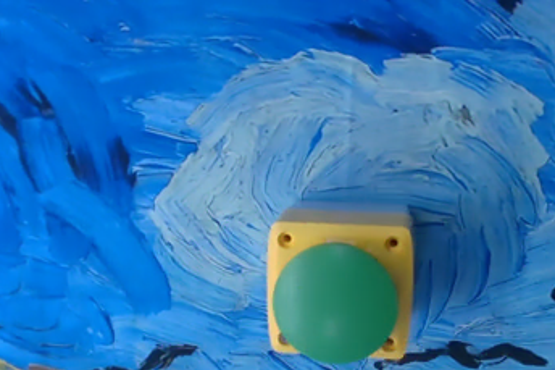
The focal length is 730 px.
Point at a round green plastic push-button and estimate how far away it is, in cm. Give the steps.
Pixel: (334, 296)
Opposite edges: (279, 275), (391, 331)
Span in pixels = sqrt((391 - 279)^2 + (331 - 275)^2) = 125 px
Physical span: about 5.9 cm
Distance from the camera = focal length * physical span / span in pixels = 730 * 5.9 / 125 = 34.5 cm
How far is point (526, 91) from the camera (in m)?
0.39
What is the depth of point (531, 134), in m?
0.40
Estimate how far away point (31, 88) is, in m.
0.42
